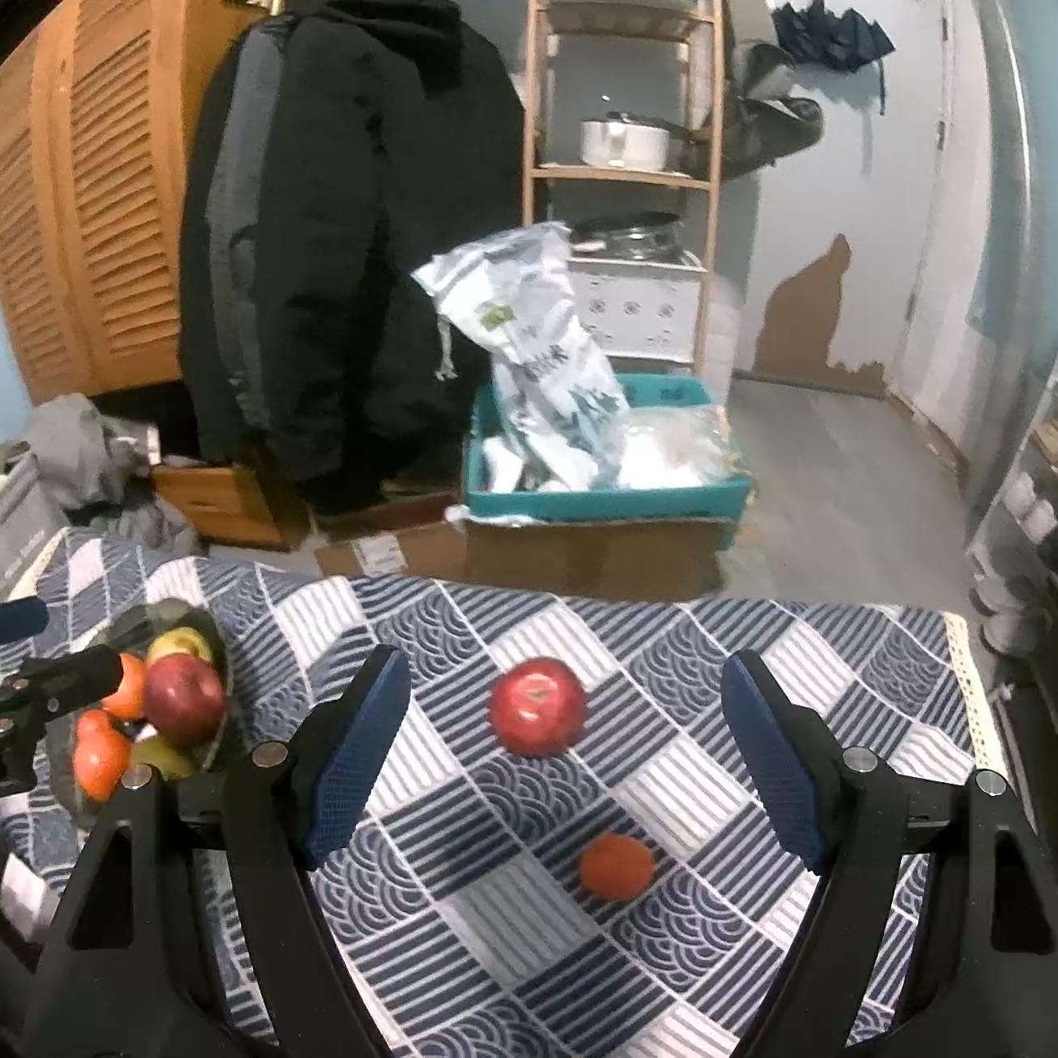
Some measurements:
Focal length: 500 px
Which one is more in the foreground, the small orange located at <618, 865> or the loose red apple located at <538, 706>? The small orange
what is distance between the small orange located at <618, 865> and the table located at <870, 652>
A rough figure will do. Roughly 29cm
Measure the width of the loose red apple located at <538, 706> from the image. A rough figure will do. Roughly 7cm
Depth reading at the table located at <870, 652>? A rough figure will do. Roughly 38cm
